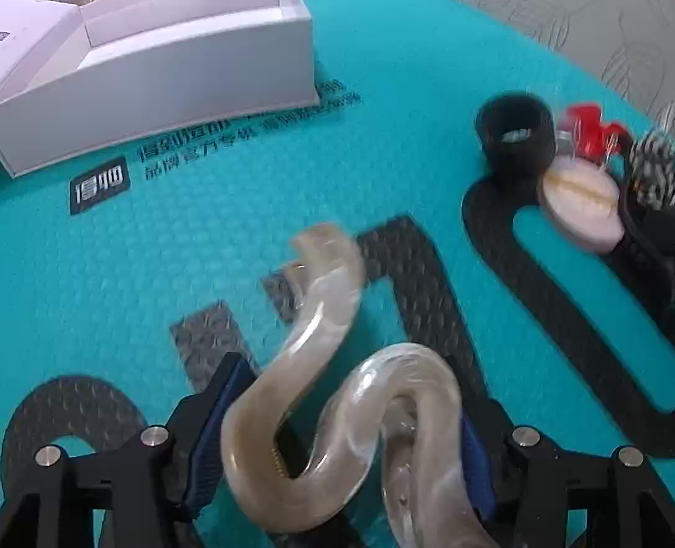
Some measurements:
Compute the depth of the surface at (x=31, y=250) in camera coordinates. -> 151 millimeters
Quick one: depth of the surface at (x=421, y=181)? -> 176 millimeters
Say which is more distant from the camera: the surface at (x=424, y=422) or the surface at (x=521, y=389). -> The surface at (x=521, y=389)
